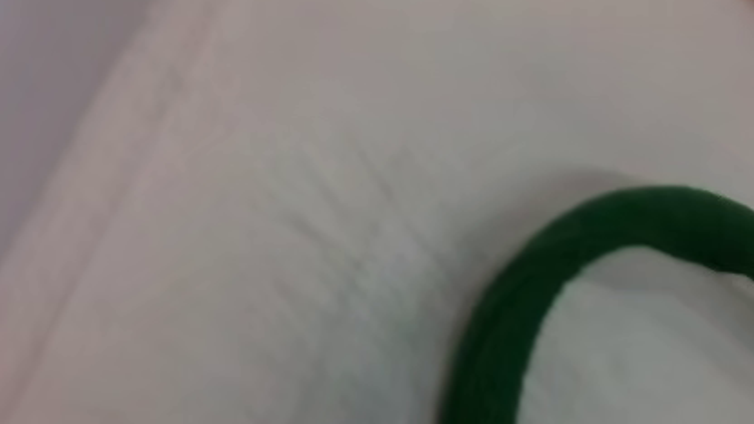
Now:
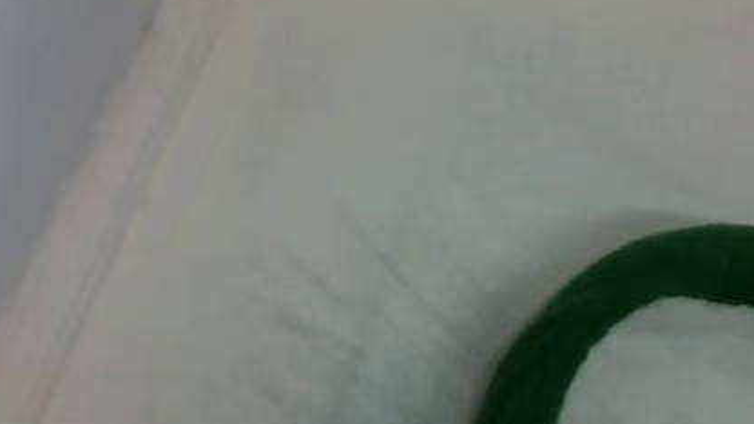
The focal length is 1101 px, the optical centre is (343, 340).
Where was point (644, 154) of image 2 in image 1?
[608, 134]
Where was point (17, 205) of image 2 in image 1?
[73, 98]
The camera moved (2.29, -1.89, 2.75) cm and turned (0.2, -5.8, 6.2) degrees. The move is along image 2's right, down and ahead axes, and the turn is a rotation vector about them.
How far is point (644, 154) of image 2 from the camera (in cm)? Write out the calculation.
In image 1: (608, 134)
Lens distortion: small
With the camera's turn undone = (608, 134) rotated by (-0.2, 5.8, -6.2) degrees = (704, 98)
Parallax in x = 704 - 644 = 60 px
Pixels from centre = 704 - 343 = 361 px
Depth = (focal length × move right - pixels from centre × move ahead) / parallax = (1101 × 2.29 - 361 × 2.75) / 60 = (2521.29 - 992.75) / 60 = 1528.54 / 60 = 25.5 cm
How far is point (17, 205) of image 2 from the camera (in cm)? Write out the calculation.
In image 1: (73, 98)
Lens distortion: small
With the camera's turn undone = (73, 98) rotated by (-0.2, 5.8, -6.2) degrees = (165, 131)
Parallax in x = 165 - 17 = 148 px
Pixels from centre = 165 - 343 = -178 px
Depth = (focal length × move right - pixels from centre × move ahead) / parallax = (1101 × 2.29 - (-178) × 2.75) / 148 = (2521.29 - (-489.5)) / 148 = 3010.79 / 148 = 20.3 cm
